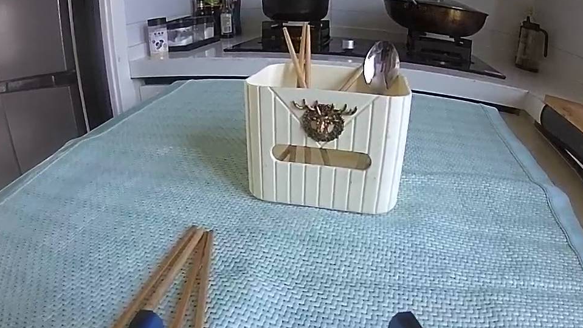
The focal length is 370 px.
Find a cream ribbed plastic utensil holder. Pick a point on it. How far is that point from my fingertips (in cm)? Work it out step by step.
Where the fingertips would meet: at (277, 316), depth: about 12.9 cm
Cream ribbed plastic utensil holder: at (329, 151), depth: about 34.9 cm
Forward = object depth - fingertip depth = 34.9 - 12.9 = 22.0 cm
Right of the fingertips: about 5.1 cm
Down from the fingertips: about -9.5 cm
Straight-line distance = sqrt(forward^2 + right^2 + down^2) = sqrt(22.0^2 + 5.1^2 + (-9.5)^2) = 24.5 cm
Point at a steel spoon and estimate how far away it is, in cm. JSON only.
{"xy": [381, 66], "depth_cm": 39.0}
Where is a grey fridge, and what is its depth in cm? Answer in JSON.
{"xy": [17, 34], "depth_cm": 90.2}
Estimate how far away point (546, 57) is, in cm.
91.1
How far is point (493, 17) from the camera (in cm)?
104.9
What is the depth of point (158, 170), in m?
0.470
